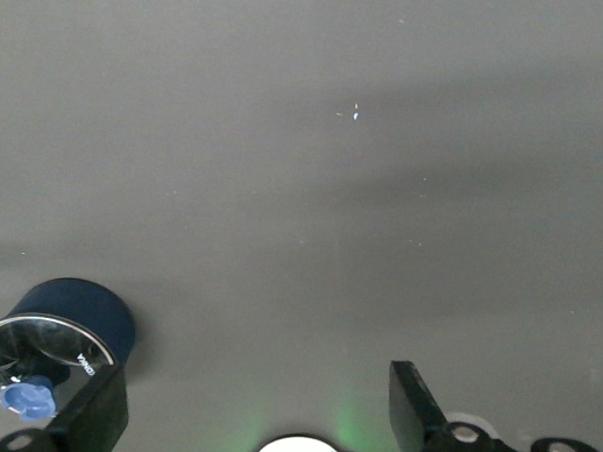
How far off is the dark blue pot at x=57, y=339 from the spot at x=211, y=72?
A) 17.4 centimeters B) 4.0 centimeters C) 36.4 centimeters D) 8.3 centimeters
C) 36.4 centimeters
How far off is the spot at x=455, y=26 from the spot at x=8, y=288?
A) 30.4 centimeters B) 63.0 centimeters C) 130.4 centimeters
B) 63.0 centimeters
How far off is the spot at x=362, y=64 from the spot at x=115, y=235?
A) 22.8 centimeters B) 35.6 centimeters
B) 35.6 centimeters
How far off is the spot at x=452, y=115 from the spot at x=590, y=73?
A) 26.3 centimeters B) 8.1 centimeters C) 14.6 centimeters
C) 14.6 centimeters
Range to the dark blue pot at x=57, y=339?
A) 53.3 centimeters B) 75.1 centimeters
A) 53.3 centimeters
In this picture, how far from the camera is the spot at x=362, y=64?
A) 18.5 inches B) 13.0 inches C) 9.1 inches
A) 18.5 inches
